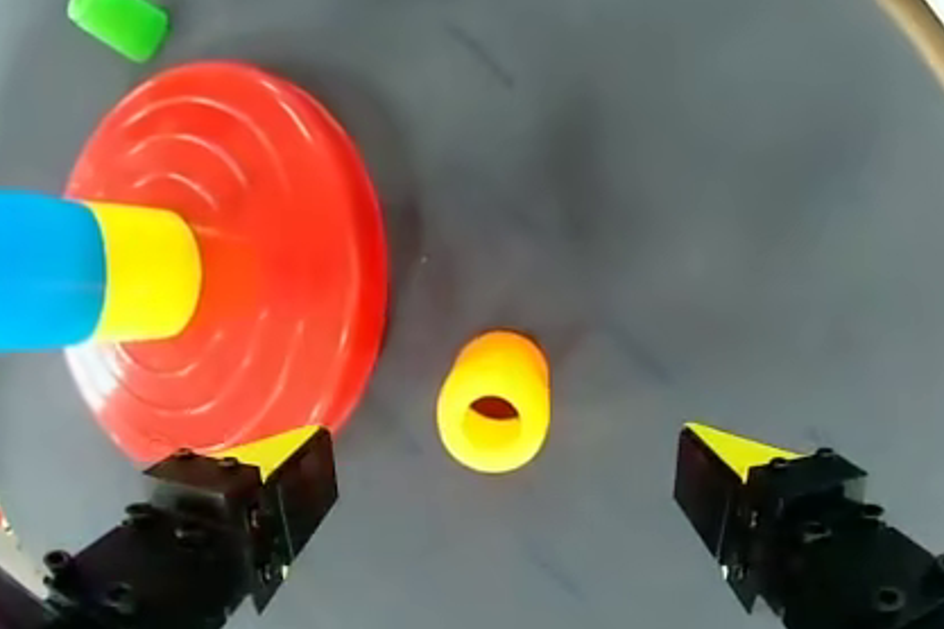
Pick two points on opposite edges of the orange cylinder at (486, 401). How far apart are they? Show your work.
Actual span: about 2.7 cm
Edges: (438, 401), (548, 401)
Span in pixels = 548 - 438 = 110 px
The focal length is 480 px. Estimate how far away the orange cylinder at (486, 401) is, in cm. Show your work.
Distance = focal length * actual span / span in pixels = 480 * 2.7 / 110 = 11.8 cm
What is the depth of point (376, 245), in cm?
15.8
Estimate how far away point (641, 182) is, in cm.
16.4
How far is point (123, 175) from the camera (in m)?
0.143
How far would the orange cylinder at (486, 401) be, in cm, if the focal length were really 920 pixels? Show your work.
Distance = focal length * actual span / span in pixels = 920 * 2.7 / 110 = 22.6 cm
